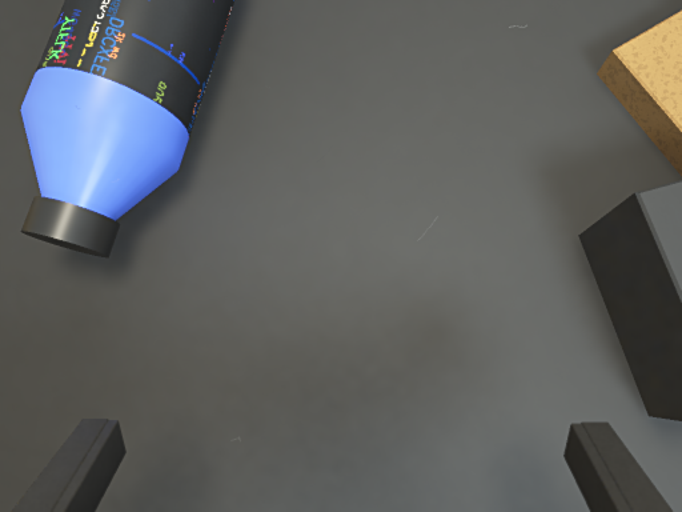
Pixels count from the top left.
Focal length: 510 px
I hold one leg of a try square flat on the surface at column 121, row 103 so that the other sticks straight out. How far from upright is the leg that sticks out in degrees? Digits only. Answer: 39
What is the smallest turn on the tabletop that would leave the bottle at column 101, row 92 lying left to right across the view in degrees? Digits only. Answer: 76
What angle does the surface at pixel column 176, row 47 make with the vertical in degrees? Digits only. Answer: 30
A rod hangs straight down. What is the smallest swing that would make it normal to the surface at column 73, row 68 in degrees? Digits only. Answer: 2
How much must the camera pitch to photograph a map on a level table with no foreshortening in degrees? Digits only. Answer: 14
